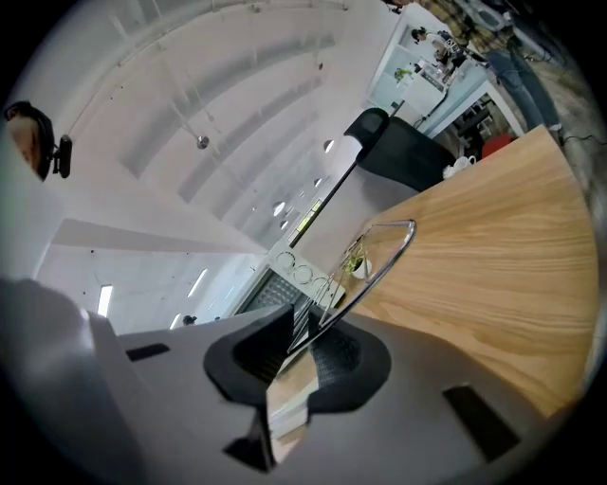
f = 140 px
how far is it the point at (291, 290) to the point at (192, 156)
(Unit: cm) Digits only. 312.3
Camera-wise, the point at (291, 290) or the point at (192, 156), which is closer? point at (291, 290)
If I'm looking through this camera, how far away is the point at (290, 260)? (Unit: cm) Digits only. 38.8
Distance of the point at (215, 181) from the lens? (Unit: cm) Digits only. 304.7
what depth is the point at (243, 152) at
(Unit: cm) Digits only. 317.8
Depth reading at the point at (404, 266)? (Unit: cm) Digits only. 27.0
